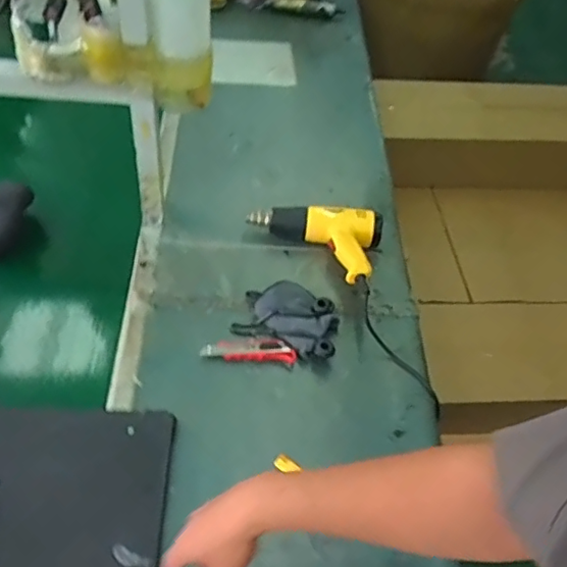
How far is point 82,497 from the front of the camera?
32.81 inches

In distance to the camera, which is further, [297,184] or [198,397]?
[297,184]

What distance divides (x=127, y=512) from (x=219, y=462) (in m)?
0.15

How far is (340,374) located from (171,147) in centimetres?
65.2

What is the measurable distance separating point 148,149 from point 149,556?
698 mm

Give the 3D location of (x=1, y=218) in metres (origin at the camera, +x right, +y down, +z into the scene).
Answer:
(-0.527, -0.121, 1.116)

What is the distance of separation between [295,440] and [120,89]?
65.2 cm

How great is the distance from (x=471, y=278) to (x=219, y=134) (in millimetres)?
927

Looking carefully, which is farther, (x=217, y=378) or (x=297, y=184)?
(x=297, y=184)

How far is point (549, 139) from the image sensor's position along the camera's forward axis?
230.3 cm

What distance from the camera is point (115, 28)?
95.1 centimetres

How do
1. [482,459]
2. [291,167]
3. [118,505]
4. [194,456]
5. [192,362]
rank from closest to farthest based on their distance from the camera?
[482,459] → [118,505] → [194,456] → [192,362] → [291,167]

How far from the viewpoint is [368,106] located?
5.015 feet

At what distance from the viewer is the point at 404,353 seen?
1.08 m

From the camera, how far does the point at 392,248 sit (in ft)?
4.16

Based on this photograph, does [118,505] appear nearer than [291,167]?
Yes

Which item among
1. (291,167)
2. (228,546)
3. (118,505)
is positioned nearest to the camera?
(228,546)

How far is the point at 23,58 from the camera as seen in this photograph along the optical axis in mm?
949

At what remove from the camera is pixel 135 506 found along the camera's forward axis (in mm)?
838

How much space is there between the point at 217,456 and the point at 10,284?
56.1cm

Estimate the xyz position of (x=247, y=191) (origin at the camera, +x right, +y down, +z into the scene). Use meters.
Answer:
(-0.081, -0.206, 1.331)

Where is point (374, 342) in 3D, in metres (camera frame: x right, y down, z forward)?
(0.166, 0.107, 1.084)

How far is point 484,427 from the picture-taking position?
163.0 cm
